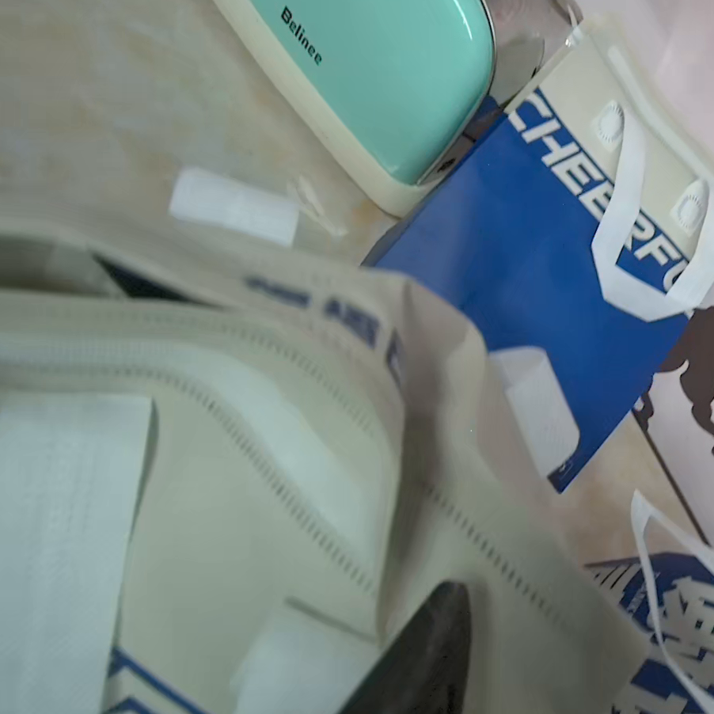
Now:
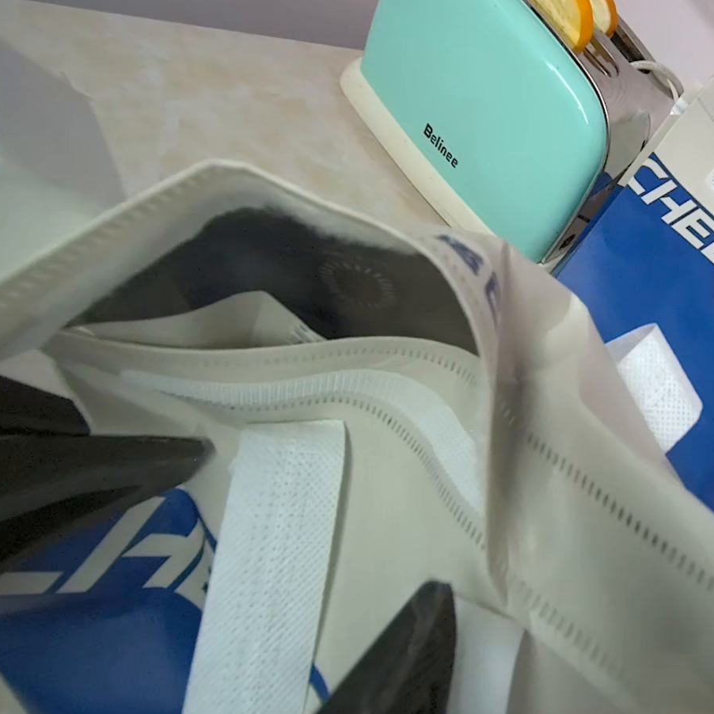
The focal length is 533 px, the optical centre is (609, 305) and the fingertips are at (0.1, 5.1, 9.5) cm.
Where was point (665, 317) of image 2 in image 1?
[536, 263]
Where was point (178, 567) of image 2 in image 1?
out of view
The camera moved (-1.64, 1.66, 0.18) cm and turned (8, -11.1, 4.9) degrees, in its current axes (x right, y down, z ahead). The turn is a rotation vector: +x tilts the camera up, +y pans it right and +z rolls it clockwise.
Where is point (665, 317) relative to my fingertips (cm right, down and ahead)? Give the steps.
In image 1: (536, 263)
Lens distortion: small
Without the rotation = (536, 263) rotated by (-8, 11.1, -4.9) degrees = (640, 340)
Disparity in x = 640 - 665 = -25 px
Pixels from centre = 640 - 609 = 31 px
Depth = (focal length · move right - pixels from centre · move ahead) / disparity = (533 · (-1.64) - 31 · 0.18) / (-25) = (-874.12 - 5.58) / (-25) = -879.7 / (-25) = 35.2 cm
Right of the camera = (x - centre x) · depth / focal length = (665 - 609) · 35.2 / 533 = 3.7 cm
Down from the camera = (y - centre y) · depth / focal length = (317 - 305) · 35.2 / 533 = 0.8 cm
Offset = (right, down, depth) - fingertips = (3.7, 0.8, 35.2) - (0.1, 5.1, 9.5) = (3.6, -4.3, 25.7) cm
Is that point where the fingertips would close? no
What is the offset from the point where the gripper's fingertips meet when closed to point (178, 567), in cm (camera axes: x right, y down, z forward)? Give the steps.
In image 1: out of view, so can't triangulate
Depth ≈ 17.0 cm
Right of the camera ≈ -13.7 cm
Down from the camera ≈ 7.8 cm
Offset = (right, down, depth) - fingertips = (-13.7, 7.8, 17.0) - (0.1, 5.1, 9.5) = (-13.8, 2.7, 7.5) cm
Is that point where the fingertips would close? no
